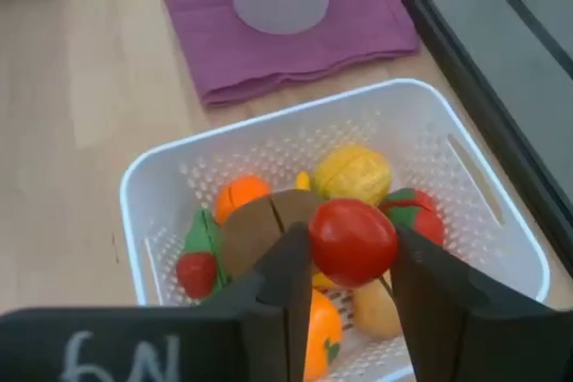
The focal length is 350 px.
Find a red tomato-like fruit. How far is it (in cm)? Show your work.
Location: (351, 231)
Endpoints: (318, 208), (382, 272)
Apparent size = √((382 − 318)² + (272 − 208)²) = 91 px
True size ≈ 2.6 cm
Depth = focal length × true size ÷ apparent size = 350 × 2.6 ÷ 91 = 10.0 cm
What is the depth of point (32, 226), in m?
0.252
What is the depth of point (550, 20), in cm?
158.2
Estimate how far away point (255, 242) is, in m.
0.169
